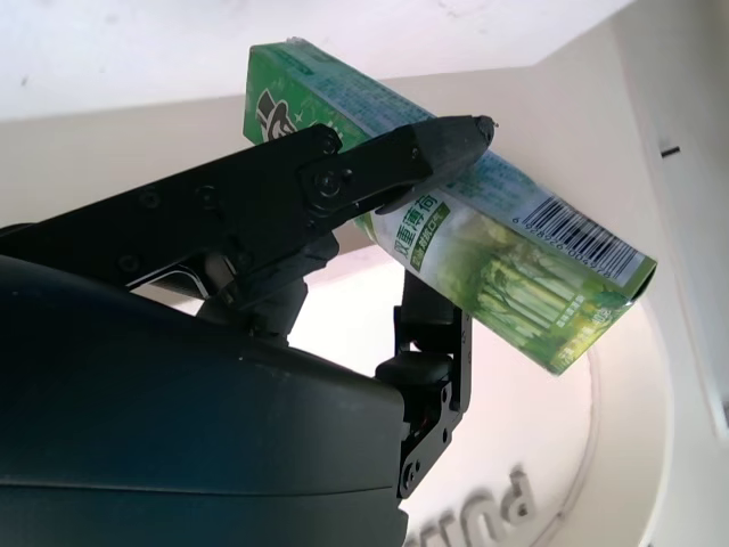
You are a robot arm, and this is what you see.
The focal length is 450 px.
Depth check: which is nearer the camera, point column 463, row 86 or point column 130, row 116?
Point column 130, row 116.
Is point column 365, row 26 or is point column 679, row 96 the farther one from the camera?
Point column 679, row 96.
Estimate the distance between the camera and point column 22, row 190. A rough figure will do.
54 centimeters.
Distance between point column 22, row 190 and point column 576, row 19 please
A rough figure will do.
77 centimeters.
What distance is point column 114, row 137 from the camera at? A rough figure will do.
56 centimeters.
Depth estimate for point column 576, row 19, please. A rough figure will do.
63 centimeters.
